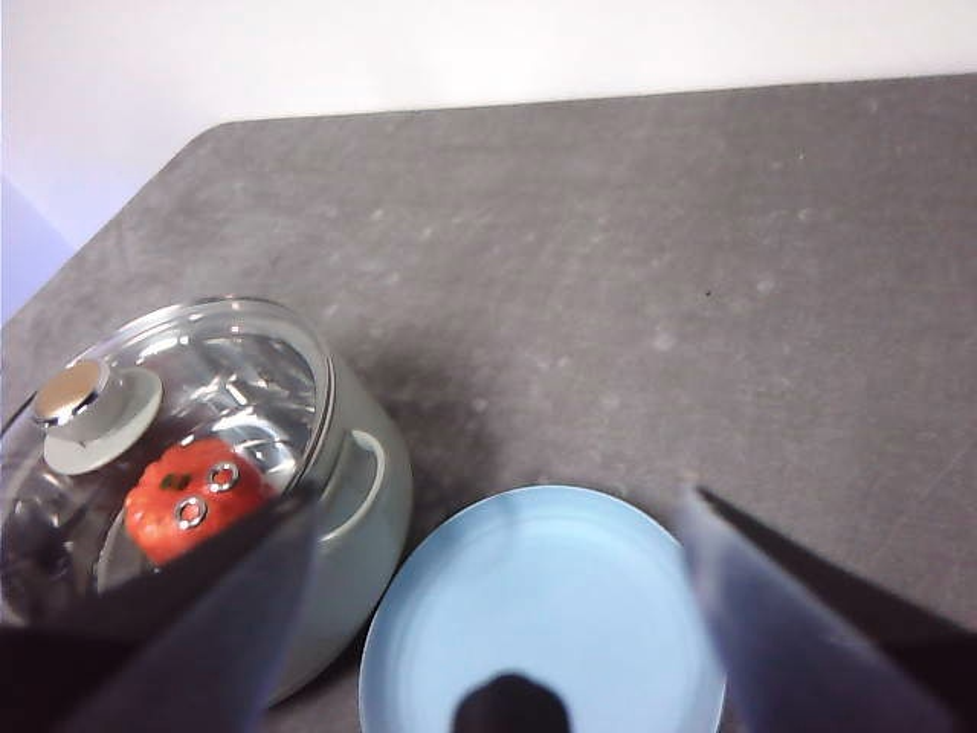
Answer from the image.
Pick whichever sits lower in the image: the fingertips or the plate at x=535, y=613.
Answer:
the plate at x=535, y=613
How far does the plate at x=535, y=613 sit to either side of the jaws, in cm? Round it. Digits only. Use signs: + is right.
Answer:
2
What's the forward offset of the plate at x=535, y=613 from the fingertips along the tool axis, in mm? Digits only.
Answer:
210
